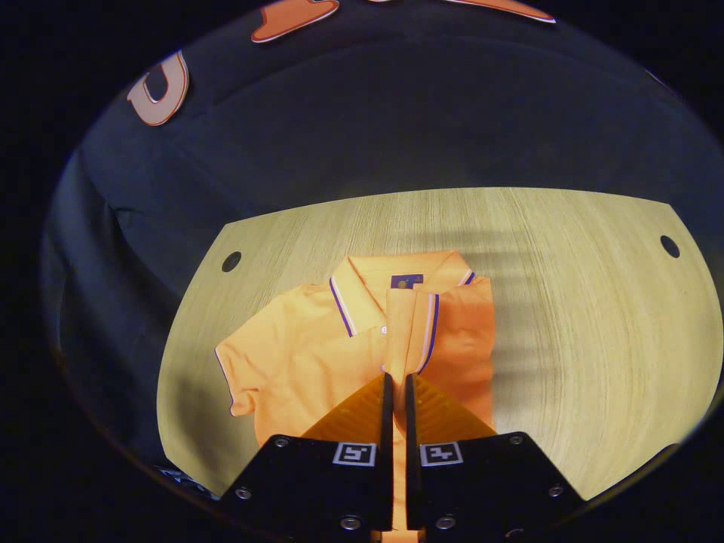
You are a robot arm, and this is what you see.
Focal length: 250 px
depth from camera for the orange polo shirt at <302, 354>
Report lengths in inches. 10.5 in, roughly.
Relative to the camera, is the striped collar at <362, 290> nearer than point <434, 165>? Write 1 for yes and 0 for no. 1
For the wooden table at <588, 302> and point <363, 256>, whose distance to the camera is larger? The farther one is point <363, 256>.
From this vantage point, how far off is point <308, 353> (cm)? Looks like 26.5 cm.
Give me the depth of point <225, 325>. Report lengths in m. 0.344 m, roughly.
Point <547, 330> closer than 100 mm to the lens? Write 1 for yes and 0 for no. 0
